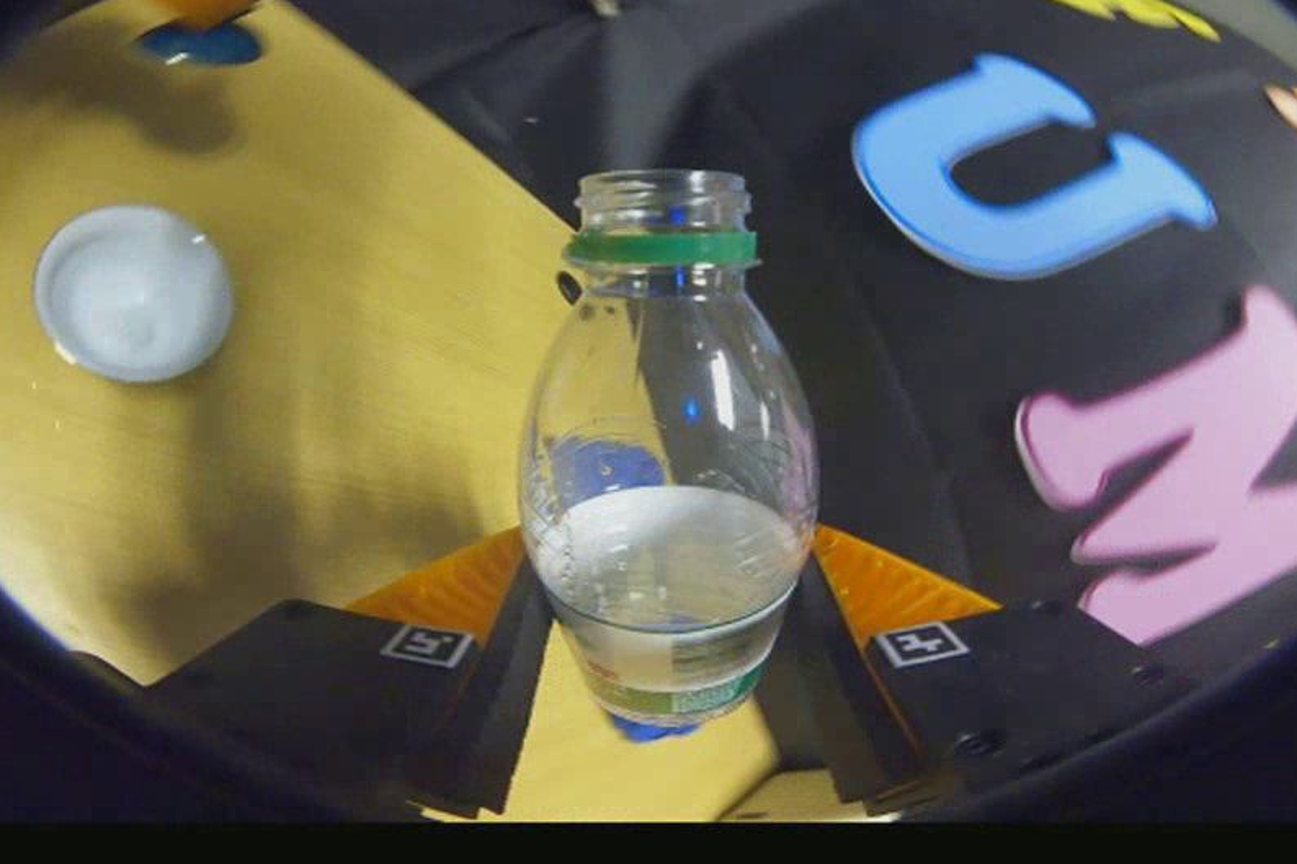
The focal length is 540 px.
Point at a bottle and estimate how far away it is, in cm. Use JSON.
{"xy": [670, 456], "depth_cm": 9.3}
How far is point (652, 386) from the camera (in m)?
0.09
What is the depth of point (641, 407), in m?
0.09
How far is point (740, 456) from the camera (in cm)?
9.5
